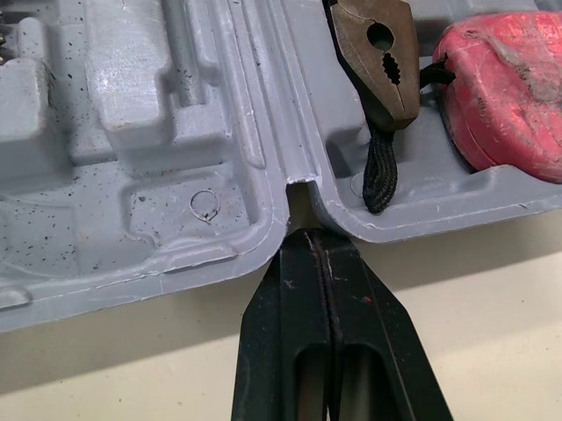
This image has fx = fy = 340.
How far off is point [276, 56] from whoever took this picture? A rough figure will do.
Roughly 0.09 m.
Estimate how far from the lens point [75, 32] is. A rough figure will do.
Roughly 0.10 m.
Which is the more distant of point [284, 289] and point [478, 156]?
Point [478, 156].
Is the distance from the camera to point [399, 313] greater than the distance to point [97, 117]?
No.
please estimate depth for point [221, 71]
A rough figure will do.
Roughly 0.09 m.
